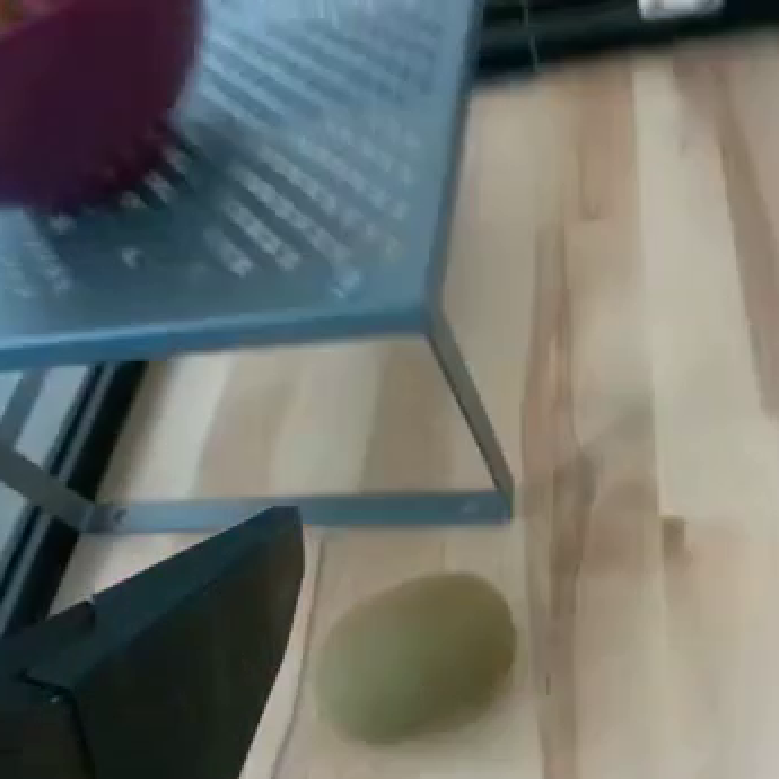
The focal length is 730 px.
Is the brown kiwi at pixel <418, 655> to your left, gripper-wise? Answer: yes
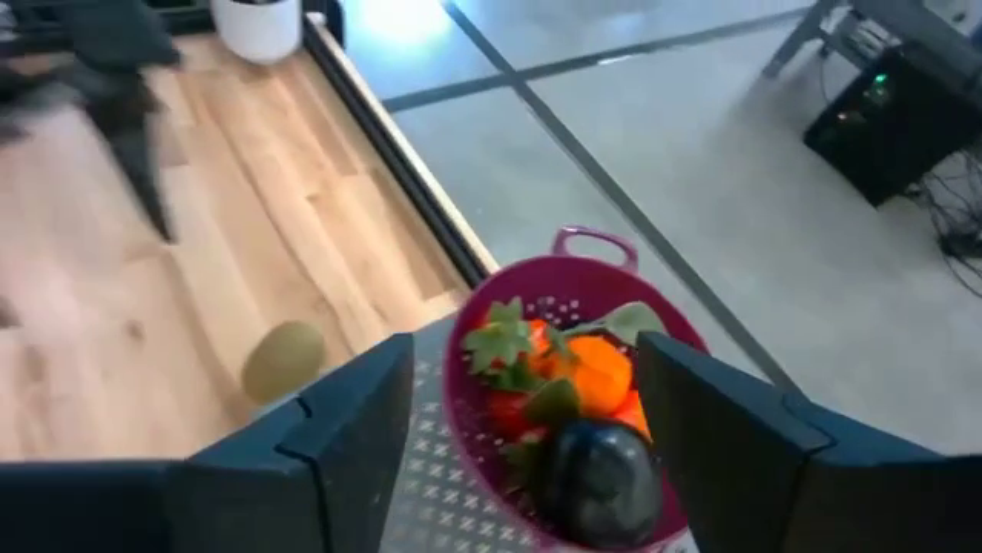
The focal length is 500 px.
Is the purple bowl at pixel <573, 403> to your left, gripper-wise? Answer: no
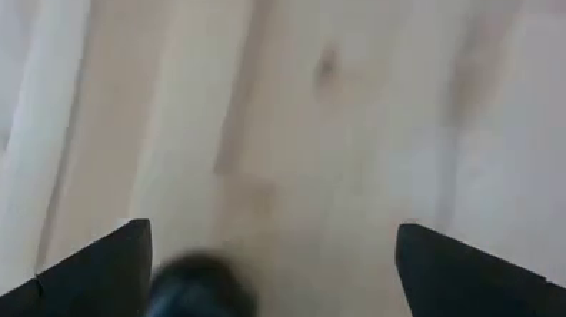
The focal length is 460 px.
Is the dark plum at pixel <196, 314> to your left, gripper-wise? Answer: yes
